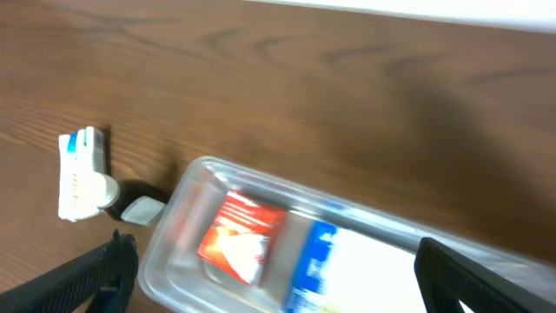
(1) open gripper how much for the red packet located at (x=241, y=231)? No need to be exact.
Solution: 66 mm.
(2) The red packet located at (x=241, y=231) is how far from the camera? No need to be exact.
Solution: 300 mm.
